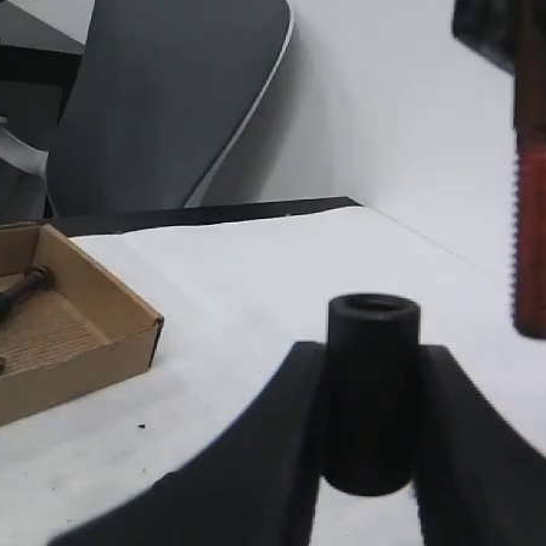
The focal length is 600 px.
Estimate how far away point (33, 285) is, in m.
0.442
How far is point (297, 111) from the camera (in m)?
0.951
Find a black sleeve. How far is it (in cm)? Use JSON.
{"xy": [373, 401], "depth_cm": 10.2}
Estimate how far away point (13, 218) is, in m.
1.599
